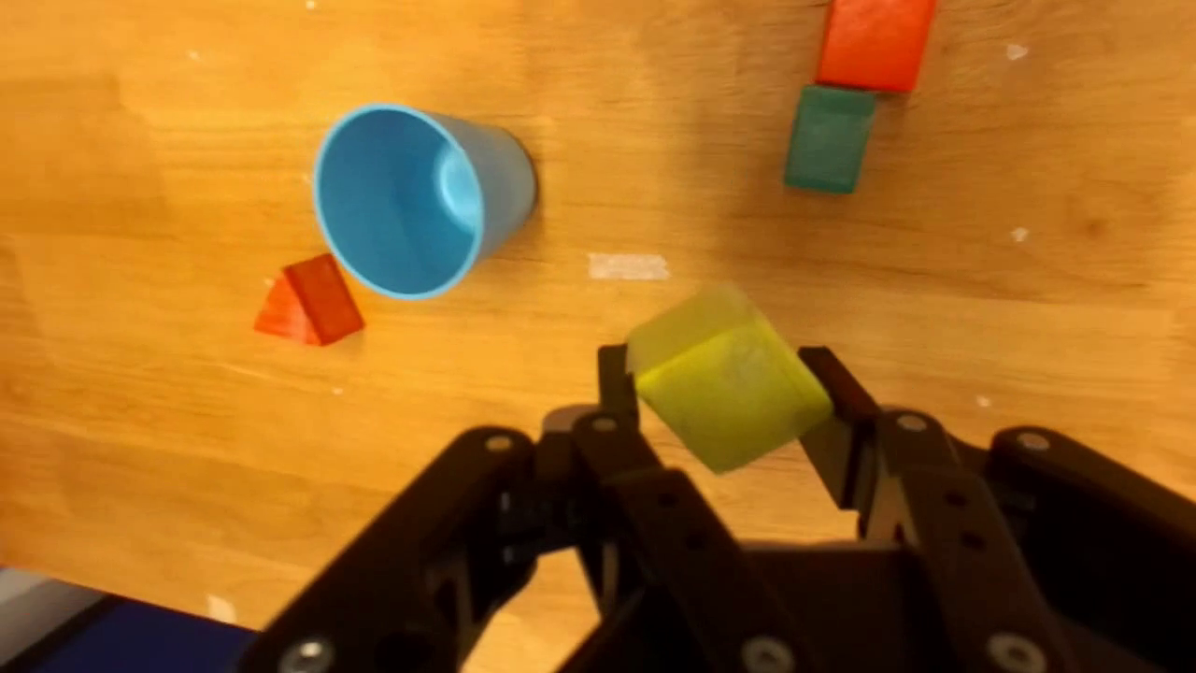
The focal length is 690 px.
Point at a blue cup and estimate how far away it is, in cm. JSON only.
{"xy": [411, 202], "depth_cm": 33.2}
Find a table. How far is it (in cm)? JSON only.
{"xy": [421, 420], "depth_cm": 42.0}
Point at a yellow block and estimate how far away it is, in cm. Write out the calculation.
Pixel: (737, 391)
Endpoints: (669, 426), (779, 336)
Apparent size = √((779 − 669)² + (426 − 336)²) = 142 px
True size ≈ 3.0 cm
Depth = focal length × true size / apparent size = 690 × 3.0 / 142 = 14.6 cm
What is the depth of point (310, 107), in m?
0.377
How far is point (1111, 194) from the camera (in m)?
0.276
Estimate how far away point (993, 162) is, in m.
0.285
